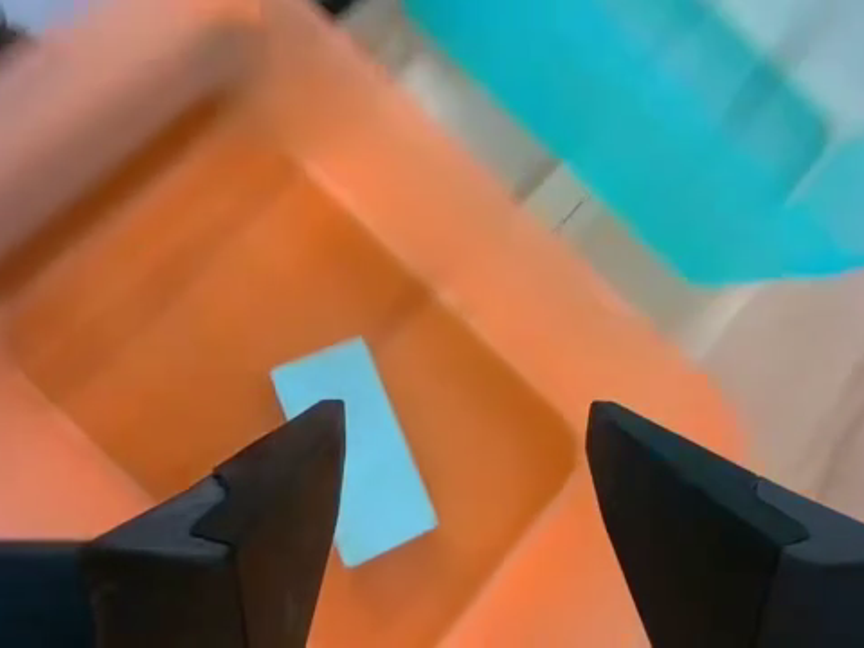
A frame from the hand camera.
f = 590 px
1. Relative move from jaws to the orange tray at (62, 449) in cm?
left by 11.4, down by 3.3, forward by 4.7
